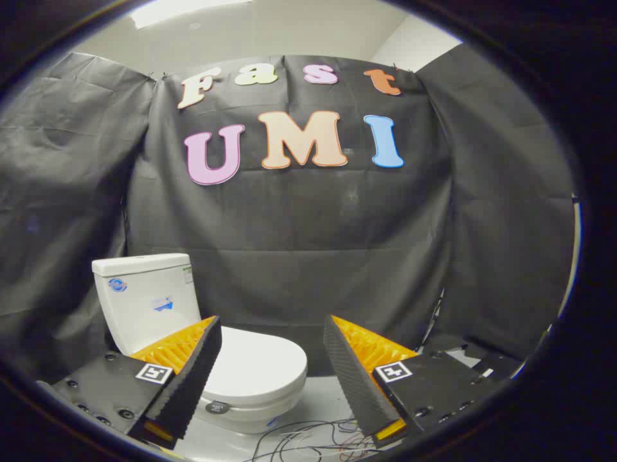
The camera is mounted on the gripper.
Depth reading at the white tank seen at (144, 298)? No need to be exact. Maybe 17 in.
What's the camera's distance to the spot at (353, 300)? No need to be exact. About 34 in.
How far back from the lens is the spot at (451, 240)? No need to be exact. 36 in.
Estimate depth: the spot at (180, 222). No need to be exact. The depth is 32 in.
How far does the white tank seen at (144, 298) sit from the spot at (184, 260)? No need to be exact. About 9 in.
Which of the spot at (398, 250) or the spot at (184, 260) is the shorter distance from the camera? The spot at (184, 260), it seems.
